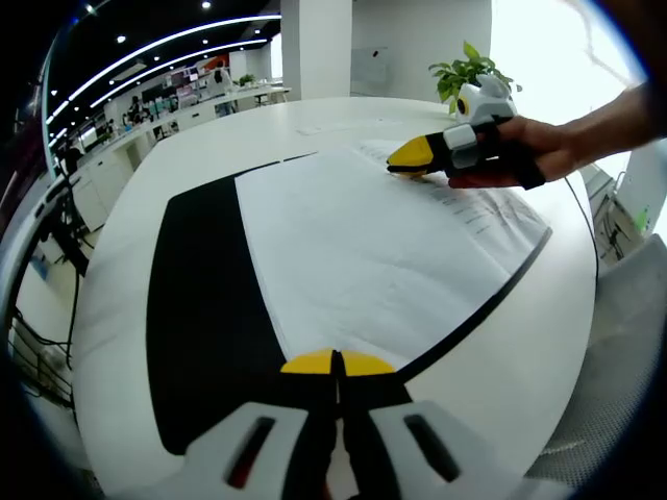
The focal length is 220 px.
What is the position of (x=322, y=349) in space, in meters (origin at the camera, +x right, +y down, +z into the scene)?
(-0.008, 0.060, 0.122)

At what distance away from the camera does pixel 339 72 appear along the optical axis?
2.16 meters

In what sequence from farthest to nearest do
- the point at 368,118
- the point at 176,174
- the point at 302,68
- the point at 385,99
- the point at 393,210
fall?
1. the point at 302,68
2. the point at 385,99
3. the point at 368,118
4. the point at 176,174
5. the point at 393,210

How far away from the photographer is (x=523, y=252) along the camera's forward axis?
16.9cm

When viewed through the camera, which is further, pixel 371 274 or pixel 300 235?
pixel 300 235

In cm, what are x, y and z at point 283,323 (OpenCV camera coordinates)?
(-3.3, 4.7, 13.3)

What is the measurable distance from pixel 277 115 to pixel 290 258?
63.2 cm

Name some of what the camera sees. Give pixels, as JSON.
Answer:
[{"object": "white pillar", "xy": [314, 47]}, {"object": "potted plant", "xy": [469, 71]}]

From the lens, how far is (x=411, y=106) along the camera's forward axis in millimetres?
818

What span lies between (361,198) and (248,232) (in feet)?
0.39

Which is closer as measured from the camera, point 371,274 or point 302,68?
point 371,274

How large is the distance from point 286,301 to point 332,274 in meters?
0.04

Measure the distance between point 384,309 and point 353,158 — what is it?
23.1 centimetres

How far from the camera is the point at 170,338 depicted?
4.67 inches

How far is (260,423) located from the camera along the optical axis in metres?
0.05

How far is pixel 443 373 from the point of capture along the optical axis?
0.11 metres

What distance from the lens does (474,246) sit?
17.5 centimetres

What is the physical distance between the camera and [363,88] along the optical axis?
275.9 centimetres
